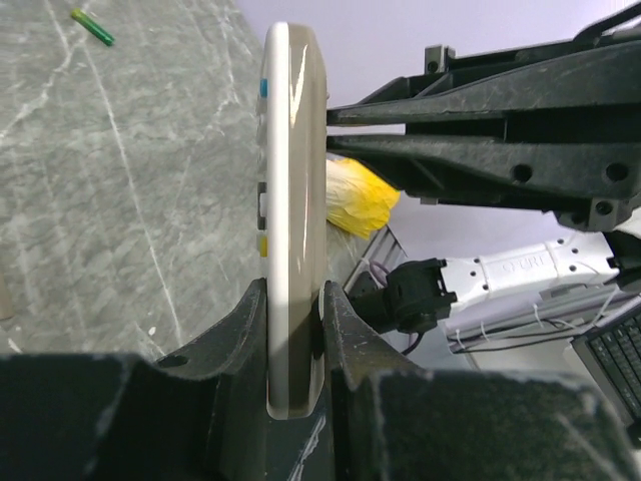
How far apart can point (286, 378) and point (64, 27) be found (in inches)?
17.75

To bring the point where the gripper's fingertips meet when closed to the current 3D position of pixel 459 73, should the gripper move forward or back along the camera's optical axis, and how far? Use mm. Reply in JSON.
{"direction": "forward", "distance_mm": 31}

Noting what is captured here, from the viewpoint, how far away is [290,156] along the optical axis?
0.392 ft

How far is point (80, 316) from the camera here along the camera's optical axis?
297 millimetres

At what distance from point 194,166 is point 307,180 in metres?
0.372

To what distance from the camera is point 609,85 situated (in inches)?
5.52

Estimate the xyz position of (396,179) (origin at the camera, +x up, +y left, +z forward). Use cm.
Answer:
(3.1, -3.8, 19.5)

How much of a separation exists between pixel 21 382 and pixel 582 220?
0.199m

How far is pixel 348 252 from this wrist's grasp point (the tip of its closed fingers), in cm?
51.5

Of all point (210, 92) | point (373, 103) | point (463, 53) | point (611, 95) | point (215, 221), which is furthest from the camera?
point (463, 53)

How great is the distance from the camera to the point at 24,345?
26.3 centimetres

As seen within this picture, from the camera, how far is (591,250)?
461 millimetres

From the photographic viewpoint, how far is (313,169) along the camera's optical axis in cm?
12.4

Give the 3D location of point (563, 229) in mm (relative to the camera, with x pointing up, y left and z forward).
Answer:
(24, -441, 702)

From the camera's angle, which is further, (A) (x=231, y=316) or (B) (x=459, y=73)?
(B) (x=459, y=73)

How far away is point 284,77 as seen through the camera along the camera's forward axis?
0.118 m

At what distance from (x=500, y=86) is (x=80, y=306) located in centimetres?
31.4

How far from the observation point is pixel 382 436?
3.5cm

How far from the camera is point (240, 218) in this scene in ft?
1.588

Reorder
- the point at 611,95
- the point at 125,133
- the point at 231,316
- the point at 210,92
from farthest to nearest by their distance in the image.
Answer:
the point at 210,92 → the point at 125,133 → the point at 611,95 → the point at 231,316

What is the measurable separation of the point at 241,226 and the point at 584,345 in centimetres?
59.9

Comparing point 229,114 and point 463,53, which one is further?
point 463,53

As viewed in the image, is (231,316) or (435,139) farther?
(435,139)

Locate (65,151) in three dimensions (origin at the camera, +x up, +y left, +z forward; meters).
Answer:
(0.080, 0.223, 0.341)

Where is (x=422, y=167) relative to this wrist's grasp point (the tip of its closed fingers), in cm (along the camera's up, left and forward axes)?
(5.3, -5.4, 3.4)

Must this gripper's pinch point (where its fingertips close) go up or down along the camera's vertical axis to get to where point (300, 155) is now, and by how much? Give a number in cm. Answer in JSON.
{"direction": "up", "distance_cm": 4.4}

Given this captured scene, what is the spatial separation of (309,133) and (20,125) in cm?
31.9
